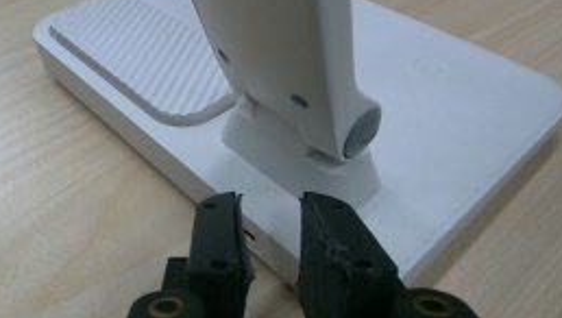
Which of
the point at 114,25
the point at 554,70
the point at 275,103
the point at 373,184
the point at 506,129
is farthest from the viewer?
the point at 554,70

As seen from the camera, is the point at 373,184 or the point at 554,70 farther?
the point at 554,70

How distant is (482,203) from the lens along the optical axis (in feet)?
0.448

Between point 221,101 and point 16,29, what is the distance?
0.433 ft

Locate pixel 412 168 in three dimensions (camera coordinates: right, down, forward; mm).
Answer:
(37, 3, 141)

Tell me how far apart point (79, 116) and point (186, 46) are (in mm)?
49

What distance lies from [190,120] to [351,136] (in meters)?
0.066

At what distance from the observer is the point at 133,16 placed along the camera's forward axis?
0.186m

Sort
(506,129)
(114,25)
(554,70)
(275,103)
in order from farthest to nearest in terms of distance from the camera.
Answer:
(554,70), (114,25), (506,129), (275,103)

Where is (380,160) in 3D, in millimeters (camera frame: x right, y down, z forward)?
(29, 1, 142)

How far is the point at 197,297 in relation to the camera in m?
0.066

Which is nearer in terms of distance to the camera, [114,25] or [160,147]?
[160,147]

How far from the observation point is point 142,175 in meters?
0.155

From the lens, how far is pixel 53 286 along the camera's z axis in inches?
4.88

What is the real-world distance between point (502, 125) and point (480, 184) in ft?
0.097

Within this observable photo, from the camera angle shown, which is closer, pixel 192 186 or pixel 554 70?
pixel 192 186

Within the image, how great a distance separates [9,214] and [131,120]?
0.160 ft

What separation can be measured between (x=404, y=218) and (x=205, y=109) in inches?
2.65

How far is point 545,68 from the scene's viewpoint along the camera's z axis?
0.205m

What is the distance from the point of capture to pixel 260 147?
131 mm

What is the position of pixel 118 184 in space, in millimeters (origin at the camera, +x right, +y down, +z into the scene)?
(-54, 8, 152)

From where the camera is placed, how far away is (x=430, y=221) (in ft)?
0.417

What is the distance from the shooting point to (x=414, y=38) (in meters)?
0.192
